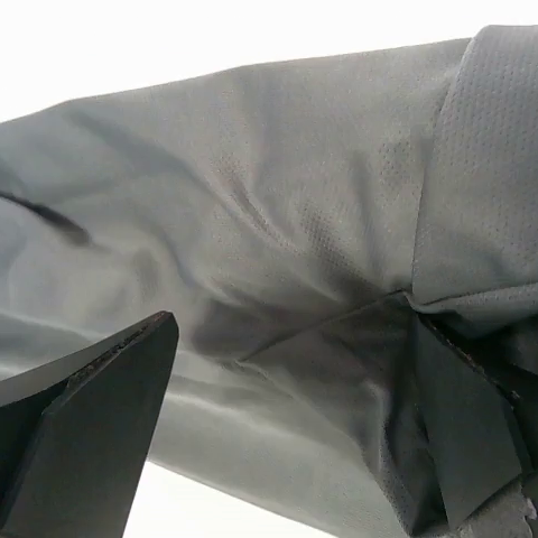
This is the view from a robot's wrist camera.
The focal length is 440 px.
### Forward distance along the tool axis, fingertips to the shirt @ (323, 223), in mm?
17

